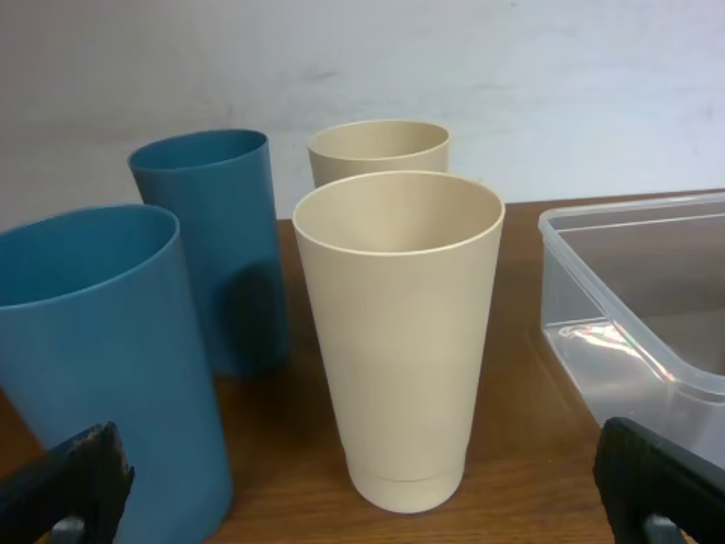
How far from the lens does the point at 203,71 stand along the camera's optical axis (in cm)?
54.4

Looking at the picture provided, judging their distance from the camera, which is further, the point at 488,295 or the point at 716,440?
the point at 716,440

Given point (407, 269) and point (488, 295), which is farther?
point (488, 295)

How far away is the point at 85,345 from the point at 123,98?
0.474 meters

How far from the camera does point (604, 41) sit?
53.6cm

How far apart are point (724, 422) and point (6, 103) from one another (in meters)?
0.711

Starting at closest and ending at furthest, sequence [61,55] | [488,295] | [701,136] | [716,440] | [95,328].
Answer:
[95,328] → [488,295] → [716,440] → [61,55] → [701,136]

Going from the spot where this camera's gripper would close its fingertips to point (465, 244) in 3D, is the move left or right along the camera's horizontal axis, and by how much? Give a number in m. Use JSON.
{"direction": "right", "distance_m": 0.037}

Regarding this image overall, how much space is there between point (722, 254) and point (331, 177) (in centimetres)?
31.8

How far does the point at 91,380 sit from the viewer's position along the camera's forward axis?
0.599 feet

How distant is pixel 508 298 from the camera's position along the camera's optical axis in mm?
441

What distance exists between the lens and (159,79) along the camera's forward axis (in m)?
0.547

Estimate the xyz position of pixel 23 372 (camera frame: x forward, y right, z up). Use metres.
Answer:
(0.178, -0.124, -0.037)

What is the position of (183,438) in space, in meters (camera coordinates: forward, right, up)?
(0.223, -0.081, -0.076)

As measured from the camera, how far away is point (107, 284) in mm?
169

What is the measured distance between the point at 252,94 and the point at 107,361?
0.443 m

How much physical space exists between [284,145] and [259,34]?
0.123 meters

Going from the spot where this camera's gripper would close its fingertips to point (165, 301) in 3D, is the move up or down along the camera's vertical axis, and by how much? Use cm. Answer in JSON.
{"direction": "up", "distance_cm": 2.2}

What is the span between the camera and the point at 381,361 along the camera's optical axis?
20.4 centimetres

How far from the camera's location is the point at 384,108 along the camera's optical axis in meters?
0.567

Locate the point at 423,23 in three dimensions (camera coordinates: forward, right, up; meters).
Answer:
(0.524, 0.066, 0.267)

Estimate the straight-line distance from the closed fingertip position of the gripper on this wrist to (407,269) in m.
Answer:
0.089

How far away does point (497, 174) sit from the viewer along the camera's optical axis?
610 mm

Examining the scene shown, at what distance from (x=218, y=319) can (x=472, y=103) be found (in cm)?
39.2

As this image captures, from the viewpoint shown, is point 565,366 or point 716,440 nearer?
point 716,440

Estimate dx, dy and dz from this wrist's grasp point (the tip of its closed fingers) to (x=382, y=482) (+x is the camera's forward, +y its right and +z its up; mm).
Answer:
(162, 11, -77)

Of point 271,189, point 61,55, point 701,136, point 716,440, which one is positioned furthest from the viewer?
point 701,136
